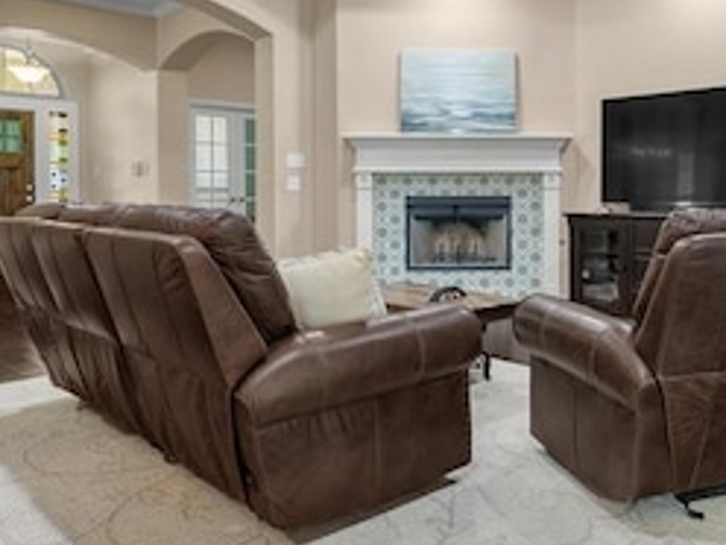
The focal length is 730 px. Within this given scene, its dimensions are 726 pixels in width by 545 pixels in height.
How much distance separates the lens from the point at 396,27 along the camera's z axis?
6.12 m

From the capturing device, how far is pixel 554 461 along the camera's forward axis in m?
2.67

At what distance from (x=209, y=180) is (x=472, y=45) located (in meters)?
4.24

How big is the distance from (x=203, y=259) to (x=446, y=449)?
101 centimetres

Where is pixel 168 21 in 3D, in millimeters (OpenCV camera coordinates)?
(-2007, -2774, 8340)

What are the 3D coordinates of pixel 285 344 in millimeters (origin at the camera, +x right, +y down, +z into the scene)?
(-191, 194, 2233)

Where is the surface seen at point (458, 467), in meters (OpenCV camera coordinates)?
(0.36, 0.65, 2.56)

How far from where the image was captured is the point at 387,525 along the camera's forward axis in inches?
91.6

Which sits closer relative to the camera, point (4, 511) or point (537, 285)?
point (4, 511)

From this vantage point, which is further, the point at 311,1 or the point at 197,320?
the point at 311,1

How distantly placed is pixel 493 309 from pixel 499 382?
0.38m

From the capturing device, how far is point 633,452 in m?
2.13

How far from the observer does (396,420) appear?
236 centimetres

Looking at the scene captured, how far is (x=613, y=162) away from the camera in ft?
18.0

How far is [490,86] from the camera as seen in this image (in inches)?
234

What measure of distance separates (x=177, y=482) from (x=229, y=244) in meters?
1.02

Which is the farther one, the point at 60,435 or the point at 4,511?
the point at 60,435

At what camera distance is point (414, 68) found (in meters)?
6.04

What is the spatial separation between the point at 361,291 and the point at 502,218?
3.87 metres

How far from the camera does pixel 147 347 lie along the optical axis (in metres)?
2.59

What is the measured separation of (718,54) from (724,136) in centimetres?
68

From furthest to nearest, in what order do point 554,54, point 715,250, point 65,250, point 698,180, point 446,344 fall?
point 554,54 > point 698,180 > point 65,250 > point 446,344 > point 715,250

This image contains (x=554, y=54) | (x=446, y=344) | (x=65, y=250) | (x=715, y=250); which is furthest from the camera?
(x=554, y=54)
